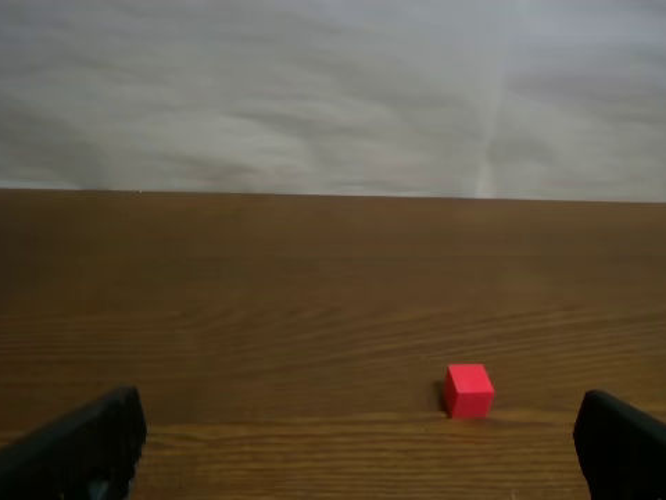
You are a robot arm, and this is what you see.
Which way should the wrist camera pan, left or right, to push the pink cube at pixel column 469, row 392 out of the image soonest?
Answer: Left.
To blur out the pink cube at pixel column 469, row 392 for privacy, which half of the image can stay sharp, left or right?
Answer: Left.
